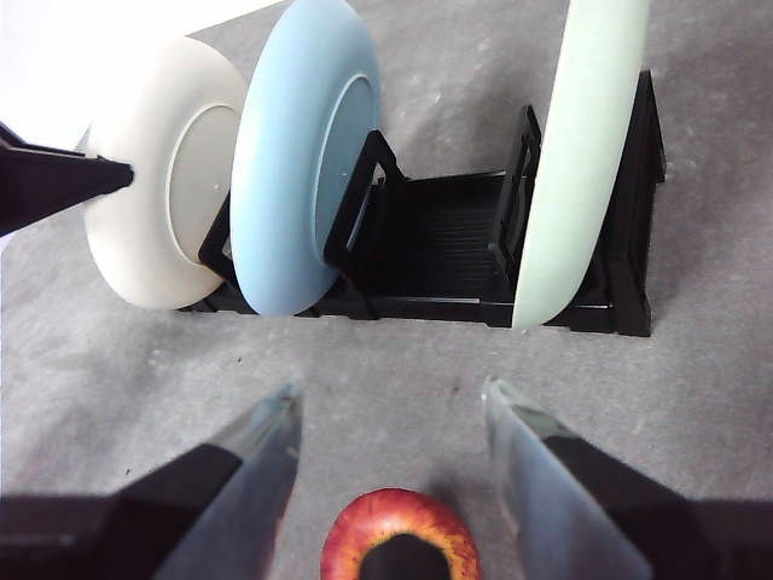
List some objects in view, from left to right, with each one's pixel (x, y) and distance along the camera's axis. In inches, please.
1. white plate: [174, 119]; 14.1 in
2. light blue plate: [313, 103]; 10.5 in
3. red apple: [375, 518]; 9.8 in
4. white plate: [600, 62]; 6.8 in

